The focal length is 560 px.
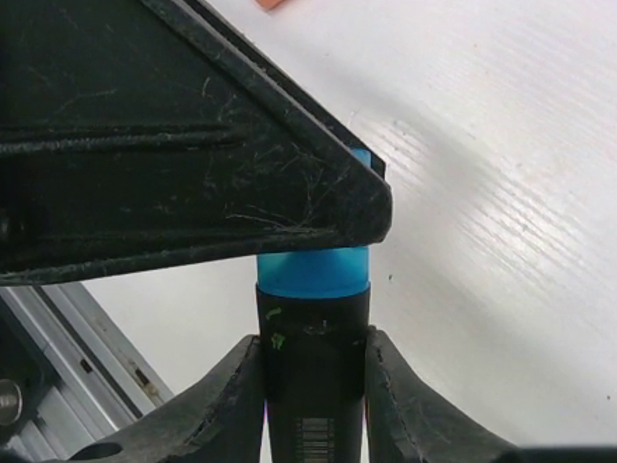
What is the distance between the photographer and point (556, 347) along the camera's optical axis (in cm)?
23.5

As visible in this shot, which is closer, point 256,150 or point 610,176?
point 256,150

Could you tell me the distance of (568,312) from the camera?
0.771ft

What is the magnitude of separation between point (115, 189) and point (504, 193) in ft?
0.64

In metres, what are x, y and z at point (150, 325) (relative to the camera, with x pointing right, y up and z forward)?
(-0.093, -0.056, 0.328)

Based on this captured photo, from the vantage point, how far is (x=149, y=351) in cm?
32.6

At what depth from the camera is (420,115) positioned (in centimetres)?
28.1

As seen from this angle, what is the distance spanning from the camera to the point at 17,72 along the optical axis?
103 mm

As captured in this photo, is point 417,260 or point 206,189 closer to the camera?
point 206,189

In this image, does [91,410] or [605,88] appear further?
[91,410]

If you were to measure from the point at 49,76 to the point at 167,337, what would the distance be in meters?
0.24

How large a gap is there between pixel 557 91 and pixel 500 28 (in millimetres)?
44

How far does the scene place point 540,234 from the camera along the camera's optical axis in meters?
0.25

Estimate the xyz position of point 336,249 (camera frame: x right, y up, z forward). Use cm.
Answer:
(0.6, -0.4, 12.6)

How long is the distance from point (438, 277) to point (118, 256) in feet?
0.60

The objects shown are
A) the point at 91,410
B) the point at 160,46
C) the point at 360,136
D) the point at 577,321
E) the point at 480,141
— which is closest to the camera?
the point at 160,46

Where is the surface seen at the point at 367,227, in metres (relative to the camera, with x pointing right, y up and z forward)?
(0.013, 0.001, 0.118)

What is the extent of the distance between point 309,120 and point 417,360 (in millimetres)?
178

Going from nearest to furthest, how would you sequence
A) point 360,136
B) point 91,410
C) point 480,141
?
point 480,141, point 360,136, point 91,410

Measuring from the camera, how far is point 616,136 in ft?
0.79

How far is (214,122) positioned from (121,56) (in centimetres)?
2.0

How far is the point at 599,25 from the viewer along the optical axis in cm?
25.3

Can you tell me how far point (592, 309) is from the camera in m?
0.23
